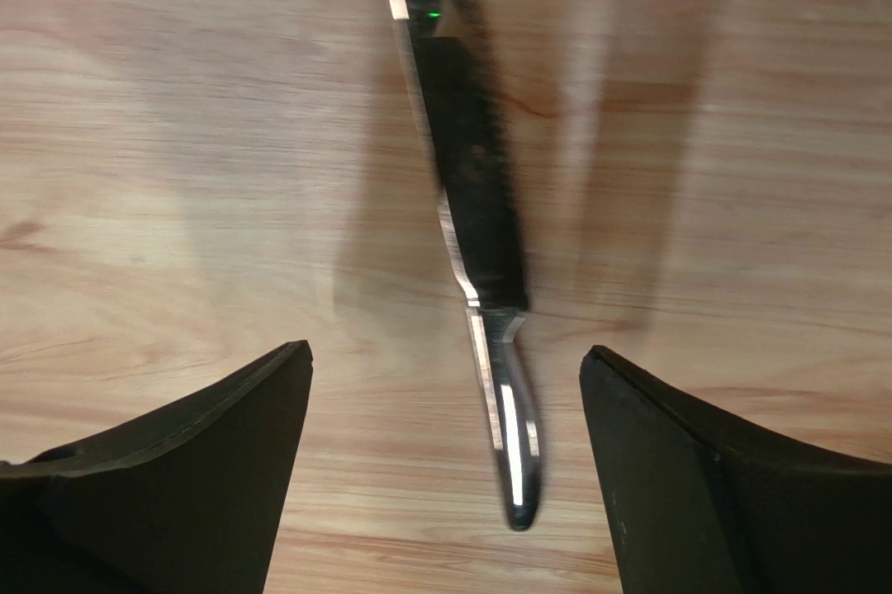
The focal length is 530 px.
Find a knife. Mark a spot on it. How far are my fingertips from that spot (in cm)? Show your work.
Where the fingertips would meet: at (441, 356), depth ~ 14.9 cm
Knife: at (484, 247), depth ~ 14.5 cm
Forward = object depth - fingertip depth = 14.5 - 14.9 = -0.4 cm
Right of the fingertips ~ 1.2 cm
Down from the fingertips ~ -3.0 cm
Straight-line distance = sqrt(forward**2 + right**2 + down**2) = sqrt((-0.4)**2 + 1.2**2 + (-3.0)**2) = 3.3 cm
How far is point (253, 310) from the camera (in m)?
0.169
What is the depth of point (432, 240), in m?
0.150
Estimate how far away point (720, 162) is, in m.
0.131
